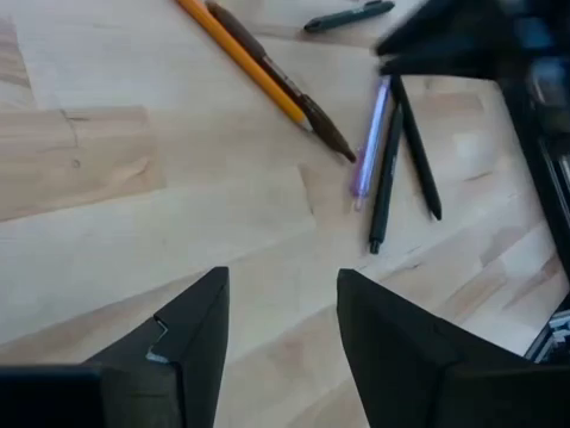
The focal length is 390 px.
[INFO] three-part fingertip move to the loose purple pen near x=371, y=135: right by 8.6 cm / up by 1.2 cm / forward by 21.1 cm
